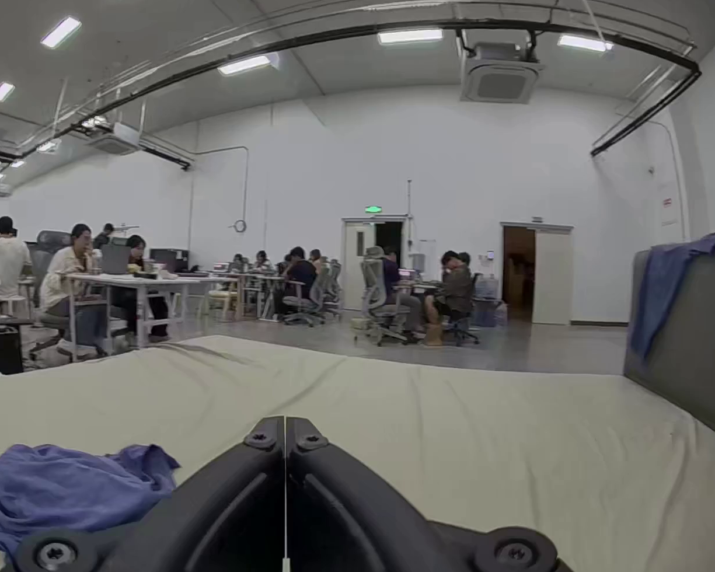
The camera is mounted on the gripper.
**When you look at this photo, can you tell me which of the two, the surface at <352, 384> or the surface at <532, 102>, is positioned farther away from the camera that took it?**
The surface at <532, 102>

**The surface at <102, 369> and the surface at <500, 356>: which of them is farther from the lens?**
The surface at <500, 356>

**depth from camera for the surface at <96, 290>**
6.7 ft

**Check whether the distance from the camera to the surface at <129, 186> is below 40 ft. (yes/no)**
Yes

